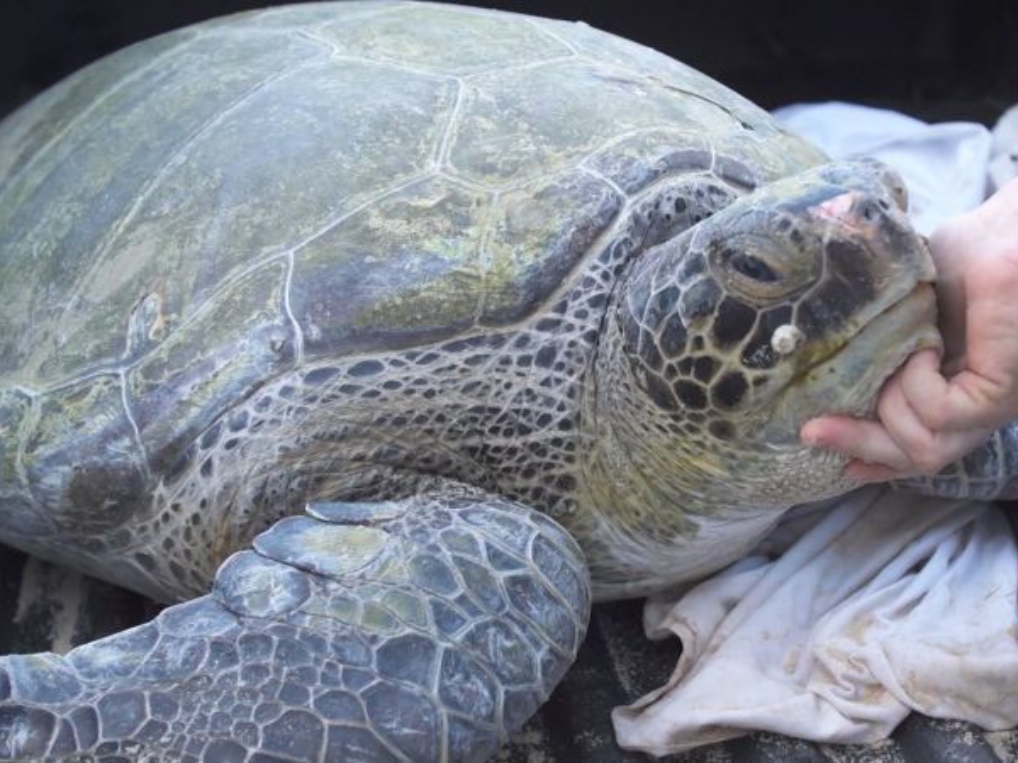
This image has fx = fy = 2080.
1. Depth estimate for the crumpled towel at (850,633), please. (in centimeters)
114.8cm
